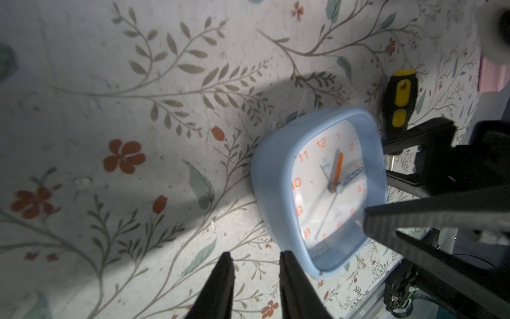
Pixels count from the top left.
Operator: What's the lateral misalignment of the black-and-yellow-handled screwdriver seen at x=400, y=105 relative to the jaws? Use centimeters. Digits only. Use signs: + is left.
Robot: -13.9
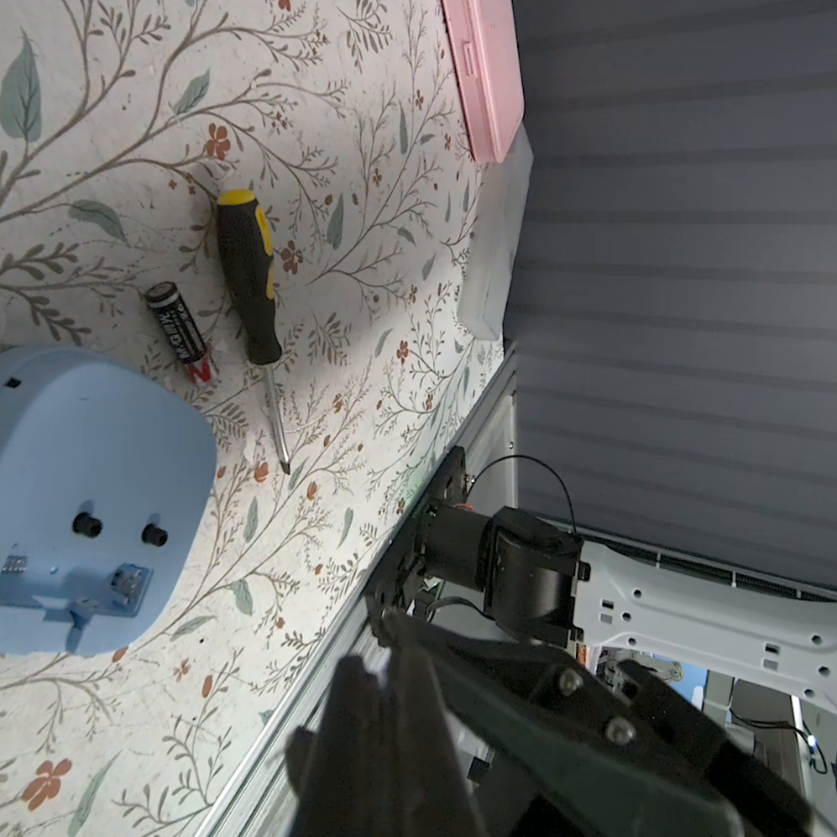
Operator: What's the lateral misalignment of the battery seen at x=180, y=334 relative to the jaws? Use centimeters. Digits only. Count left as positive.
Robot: 8.3
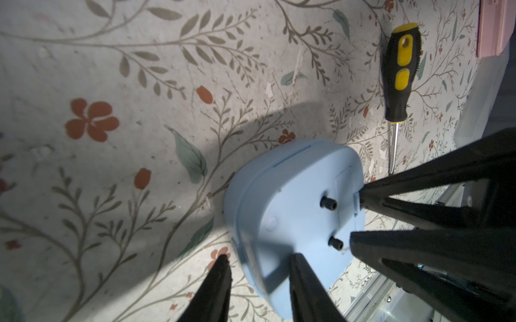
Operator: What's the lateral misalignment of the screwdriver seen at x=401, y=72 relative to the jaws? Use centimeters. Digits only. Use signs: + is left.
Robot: -13.0
